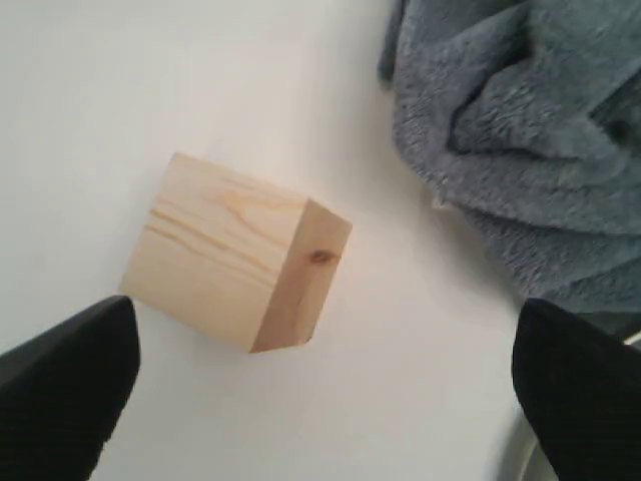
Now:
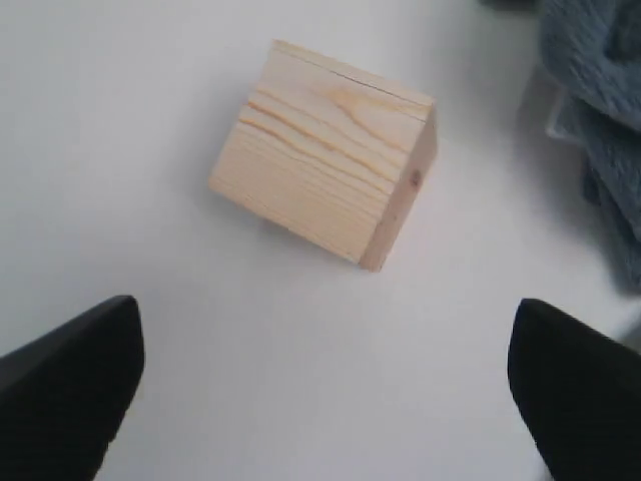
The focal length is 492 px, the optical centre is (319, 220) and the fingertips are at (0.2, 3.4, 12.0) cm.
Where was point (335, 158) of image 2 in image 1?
[227, 256]
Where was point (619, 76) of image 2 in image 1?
[459, 167]
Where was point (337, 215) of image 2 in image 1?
[229, 309]
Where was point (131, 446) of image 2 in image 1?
out of view
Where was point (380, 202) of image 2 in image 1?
[266, 294]
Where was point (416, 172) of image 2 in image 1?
[317, 253]
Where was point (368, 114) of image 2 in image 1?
[253, 214]
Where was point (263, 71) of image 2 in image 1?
[164, 182]
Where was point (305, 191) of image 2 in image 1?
[203, 288]
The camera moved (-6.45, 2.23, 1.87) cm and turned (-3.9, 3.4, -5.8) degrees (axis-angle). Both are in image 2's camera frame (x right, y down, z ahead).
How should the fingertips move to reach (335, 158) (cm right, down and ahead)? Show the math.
Same point in image 1: (227, 256)
Lens distortion: small
With the camera's turn undone = (227, 256) rotated by (3.9, -3.4, 5.8) degrees = (195, 212)
Parallax in x = 195 - 335 = -140 px
Pixels from centre = 195 - 319 = -124 px
Depth = (focal length × move right - pixels from centre × move ahead) / parallax = (492 × (-6.45) - (-124) × 1.87) / (-140) = (-3173.4 - (-231.88)) / (-140) = -2941.52 / (-140) = 21.0 cm
Right of the camera = (x - centre x) × depth / focal length = (335 - 319) × 21.0 / 492 = 0.7 cm
Down from the camera = (y - centre y) × depth / focal length = (158 - 220) × 21.0 / 492 = -2.6 cm
From the fingertips = (right, down, depth) - fingertips = (0.7, -2.6, 21.0) - (0.2, 3.4, 12.0) = (0.5, -6.0, 9.0) cm
Is that point where the fingertips would close? no
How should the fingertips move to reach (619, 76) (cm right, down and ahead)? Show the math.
Same point in image 1: (459, 167)
Lens distortion: small
With the camera's turn undone = (459, 167) rotated by (3.9, -3.4, 5.8) degrees = (435, 147)
Parallax in x = 435 - 619 = -184 px
Pixels from centre = 435 - 319 = 116 px
Depth = (focal length × move right - pixels from centre × move ahead) / parallax = (492 × (-6.45) - 116 × 1.87) / (-184) = (-3173.4 - 216.92) / (-184) = -3390.32 / (-184) = 18.4 cm
Right of the camera = (x - centre x) × depth / focal length = (619 - 319) × 18.4 / 492 = 11.2 cm
Down from the camera = (y - centre y) × depth / focal length = (76 - 220) × 18.4 / 492 = -5.4 cm
From the fingertips = (right, down, depth) - fingertips = (11.2, -5.4, 18.4) - (0.2, 3.4, 12.0) = (11.0, -8.8, 6.4) cm
Is that point where the fingertips would close? no
